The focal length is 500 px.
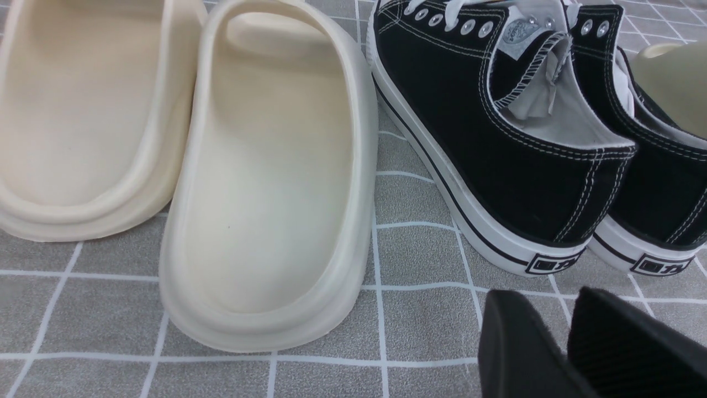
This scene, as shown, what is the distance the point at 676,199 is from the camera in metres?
0.28

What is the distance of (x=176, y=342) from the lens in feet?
0.82

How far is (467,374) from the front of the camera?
0.26m

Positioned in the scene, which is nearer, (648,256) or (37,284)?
(37,284)

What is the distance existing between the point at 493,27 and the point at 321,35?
0.14m

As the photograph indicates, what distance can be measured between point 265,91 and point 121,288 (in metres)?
0.17

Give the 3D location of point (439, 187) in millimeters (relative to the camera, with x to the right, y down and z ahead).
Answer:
(58, -13, 345)

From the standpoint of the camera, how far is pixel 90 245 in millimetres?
282

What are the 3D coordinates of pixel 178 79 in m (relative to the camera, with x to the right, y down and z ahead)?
(-0.109, -0.077, 0.309)

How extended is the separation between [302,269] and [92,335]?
10.8cm

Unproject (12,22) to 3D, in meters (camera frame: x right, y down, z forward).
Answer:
(-0.222, -0.119, 0.323)

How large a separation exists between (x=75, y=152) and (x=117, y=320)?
0.408 feet

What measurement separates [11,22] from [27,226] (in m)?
0.15

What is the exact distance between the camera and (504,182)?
28.5 cm

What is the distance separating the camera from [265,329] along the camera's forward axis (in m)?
0.23

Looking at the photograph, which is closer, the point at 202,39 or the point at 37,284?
the point at 37,284

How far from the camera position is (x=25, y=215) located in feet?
0.87

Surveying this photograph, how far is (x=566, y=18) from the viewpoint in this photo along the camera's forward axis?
0.30m

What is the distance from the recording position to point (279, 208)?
0.31 m

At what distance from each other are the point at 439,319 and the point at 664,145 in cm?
15.2
